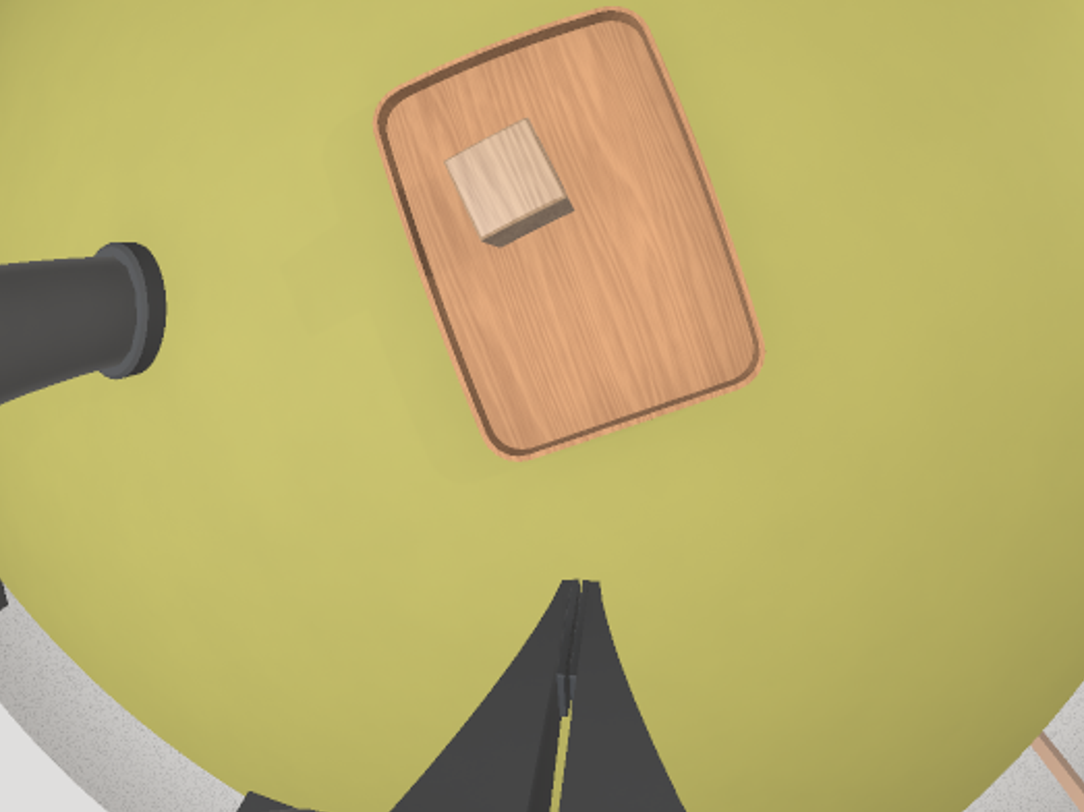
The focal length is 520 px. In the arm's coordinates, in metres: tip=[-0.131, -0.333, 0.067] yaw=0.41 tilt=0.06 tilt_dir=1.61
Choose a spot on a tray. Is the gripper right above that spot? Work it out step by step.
Tray: pixel (591, 276)
Spot straight below the gripper: (599, 443)
Error right in the picture ≈ -0.003 m
Error up in the picture ≈ 0.081 m
Picture right, in the arm's axes = (cos(yaw), sin(yaw)) = (cos(0.41), sin(0.41)) = (0.917, 0.399)
Picture up, in the arm's axes = (-sin(yaw), cos(yaw)) = (-0.399, 0.917)
Move = error right * picture right + error up * picture up = -0.003 * (0.917, 0.399) + 0.081 * (-0.399, 0.917) = (-0.035, 0.073) m
New position = tip + move = (-0.131, -0.333) + (-0.035, 0.073) = (-0.166, -0.260) m
Length of the move = sqrt((-0.035)^2 + 0.073^2) = 0.081 m
Lined up (within 0.02 m)? 0.081 >= 0.02, so no
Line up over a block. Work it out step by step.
Block: pixel (508, 185)
Spot straight below the gripper: (599, 443)
Error right in the picture ≈ -0.034 m
Error up in the picture ≈ 0.116 m
Picture right, in the arm's axes = (cos(yaw), sin(yaw)) = (cos(0.41), sin(0.41)) = (0.917, 0.399)
Picture up, in the arm's axes = (-sin(yaw), cos(yaw)) = (-0.399, 0.917)
Move = error right * picture right + error up * picture up = -0.034 * (0.917, 0.399) + 0.116 * (-0.399, 0.917) = (-0.077, 0.093) m
New position = tip + move = (-0.131, -0.333) + (-0.077, 0.093) = (-0.208, -0.240) m
Length of the move = sqrt((-0.077)^2 + 0.093^2) = 0.121 m
Lined up before moving (within 0.02 m)? 0.121 >= 0.02, so no
